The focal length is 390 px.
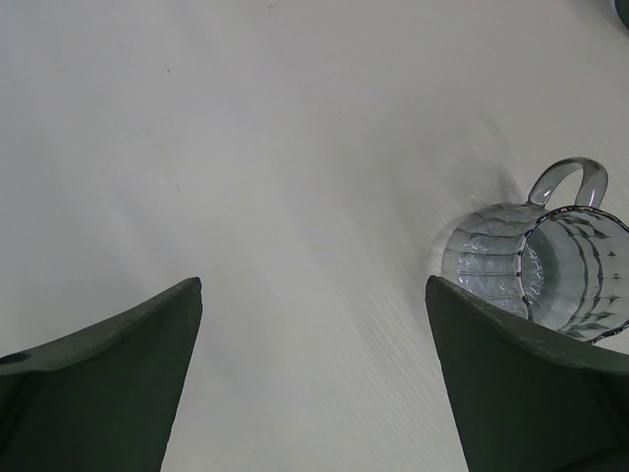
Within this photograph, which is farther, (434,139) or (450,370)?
(434,139)

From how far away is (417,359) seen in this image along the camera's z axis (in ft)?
0.993

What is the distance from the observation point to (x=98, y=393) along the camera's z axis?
79 millimetres

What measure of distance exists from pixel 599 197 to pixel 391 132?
6.11 inches

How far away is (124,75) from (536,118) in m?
0.353

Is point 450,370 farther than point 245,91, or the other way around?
point 245,91

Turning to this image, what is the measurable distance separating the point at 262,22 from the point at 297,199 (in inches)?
6.26

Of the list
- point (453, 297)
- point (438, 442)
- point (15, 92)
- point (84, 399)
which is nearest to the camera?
point (84, 399)

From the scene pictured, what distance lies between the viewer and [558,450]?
0.232 ft

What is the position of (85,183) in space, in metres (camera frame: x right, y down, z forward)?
(-0.192, -0.046, 0.313)

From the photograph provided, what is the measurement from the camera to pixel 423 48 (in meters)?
0.330

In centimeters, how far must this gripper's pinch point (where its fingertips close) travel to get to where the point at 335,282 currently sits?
16.1

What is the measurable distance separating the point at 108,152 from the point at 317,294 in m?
0.209

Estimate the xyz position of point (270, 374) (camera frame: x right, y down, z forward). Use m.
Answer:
(-0.037, 0.106, 0.300)

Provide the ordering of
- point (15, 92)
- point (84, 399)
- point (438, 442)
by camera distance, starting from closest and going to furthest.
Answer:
point (84, 399)
point (438, 442)
point (15, 92)

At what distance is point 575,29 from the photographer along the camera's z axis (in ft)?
1.097

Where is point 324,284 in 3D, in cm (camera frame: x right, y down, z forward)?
(0.6, 3.6, 30.8)

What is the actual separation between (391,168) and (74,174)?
0.860ft

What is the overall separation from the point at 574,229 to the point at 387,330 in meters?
0.151

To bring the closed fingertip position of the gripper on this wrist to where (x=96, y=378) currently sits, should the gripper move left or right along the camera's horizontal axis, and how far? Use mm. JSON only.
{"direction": "left", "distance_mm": 44}

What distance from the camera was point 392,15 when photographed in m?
0.333

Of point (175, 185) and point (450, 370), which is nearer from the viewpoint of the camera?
point (450, 370)

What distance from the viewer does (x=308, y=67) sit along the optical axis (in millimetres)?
327

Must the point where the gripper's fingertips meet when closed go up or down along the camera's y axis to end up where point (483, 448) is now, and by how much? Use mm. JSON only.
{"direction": "down", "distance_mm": 37}

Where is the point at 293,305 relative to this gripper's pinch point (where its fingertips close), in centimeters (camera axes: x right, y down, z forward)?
(-1.8, 3.5, 15.6)

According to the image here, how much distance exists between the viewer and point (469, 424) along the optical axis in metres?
0.108

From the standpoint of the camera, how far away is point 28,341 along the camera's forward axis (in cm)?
29.9
